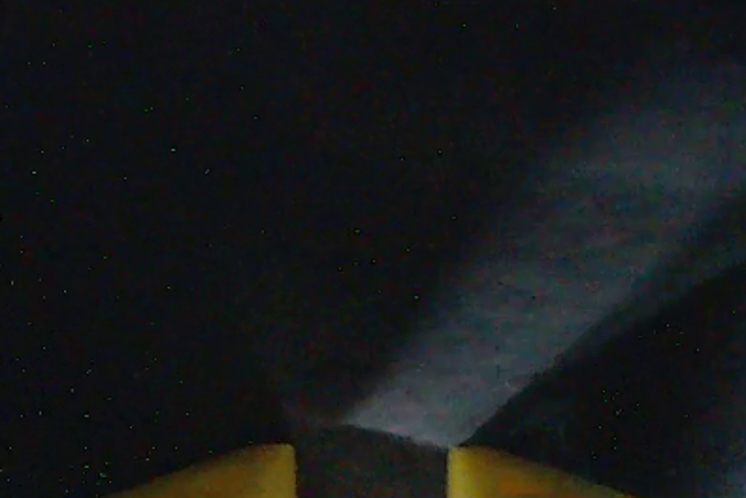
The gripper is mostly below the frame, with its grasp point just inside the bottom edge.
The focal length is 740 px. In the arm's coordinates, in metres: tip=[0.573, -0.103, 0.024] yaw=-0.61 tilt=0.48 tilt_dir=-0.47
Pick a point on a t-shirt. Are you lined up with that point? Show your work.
T-shirt: pixel (323, 44)
Where the gripper would land: (369, 481)
Error right in the image ≈ -0.006 m
Error up in the image ≈ 0.056 m
Image right, in the arm's axes = (cos(yaw), sin(yaw)) = (cos(-0.61), sin(-0.61)) = (0.820, -0.573)
Image up, in the arm's axes = (-sin(yaw), cos(yaw)) = (0.573, 0.820)
Move = error right · image right + error up · image up = -0.006 · (0.820, -0.573) + 0.056 · (0.573, 0.820) = (0.027, 0.049) m
Target = tip + move = (0.573, -0.103) + (0.027, 0.049) = (0.600, -0.054) m
Length of the move = √(0.027² + 0.049²) = 0.056 m
Lined up (within 0.02 m)? 0.056 ≥ 0.02, so no
